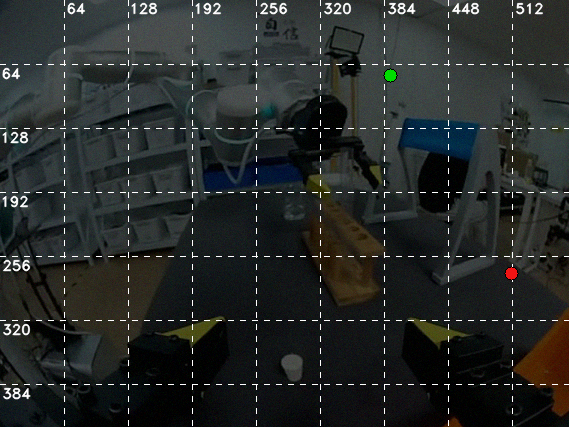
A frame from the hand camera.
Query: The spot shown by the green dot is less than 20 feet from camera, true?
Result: yes
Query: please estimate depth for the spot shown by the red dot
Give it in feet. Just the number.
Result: 1.0
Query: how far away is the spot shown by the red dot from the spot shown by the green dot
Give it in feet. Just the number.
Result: 9.4
